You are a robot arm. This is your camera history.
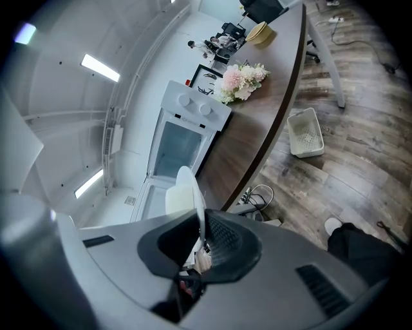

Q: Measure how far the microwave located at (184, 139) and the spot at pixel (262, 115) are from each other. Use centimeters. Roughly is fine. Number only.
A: 53
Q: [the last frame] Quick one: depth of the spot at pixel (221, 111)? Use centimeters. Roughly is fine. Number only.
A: 33
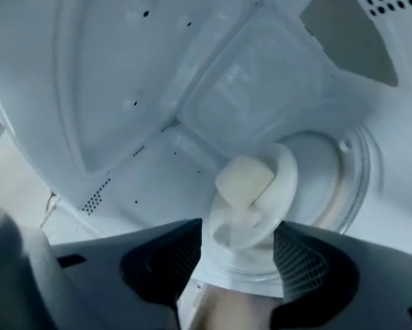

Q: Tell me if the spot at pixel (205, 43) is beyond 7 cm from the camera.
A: yes
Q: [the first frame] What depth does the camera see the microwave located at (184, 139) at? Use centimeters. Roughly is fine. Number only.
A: 65
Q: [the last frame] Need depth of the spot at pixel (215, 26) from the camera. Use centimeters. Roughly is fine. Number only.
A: 14
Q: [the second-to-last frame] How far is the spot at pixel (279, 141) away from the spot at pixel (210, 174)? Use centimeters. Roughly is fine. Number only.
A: 94
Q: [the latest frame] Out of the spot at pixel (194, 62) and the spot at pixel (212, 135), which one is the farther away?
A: spot at pixel (212, 135)
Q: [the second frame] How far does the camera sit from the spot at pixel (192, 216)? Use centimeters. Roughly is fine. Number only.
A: 25
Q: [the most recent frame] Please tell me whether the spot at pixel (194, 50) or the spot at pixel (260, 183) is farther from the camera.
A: spot at pixel (194, 50)
